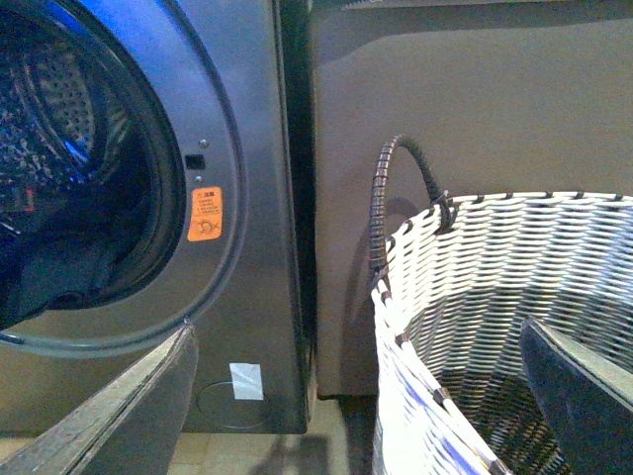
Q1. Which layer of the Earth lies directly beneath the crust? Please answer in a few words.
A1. The mantle

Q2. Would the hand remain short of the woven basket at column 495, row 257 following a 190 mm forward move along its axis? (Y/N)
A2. Y

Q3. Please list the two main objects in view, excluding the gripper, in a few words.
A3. Front-loading machine, woven basket

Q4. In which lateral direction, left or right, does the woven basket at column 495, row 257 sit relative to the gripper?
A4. right

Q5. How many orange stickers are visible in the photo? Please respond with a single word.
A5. One

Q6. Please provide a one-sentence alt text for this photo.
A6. A black and white woven basket stands near the open round door of a metallic front-loading machine with dark fabric inside.

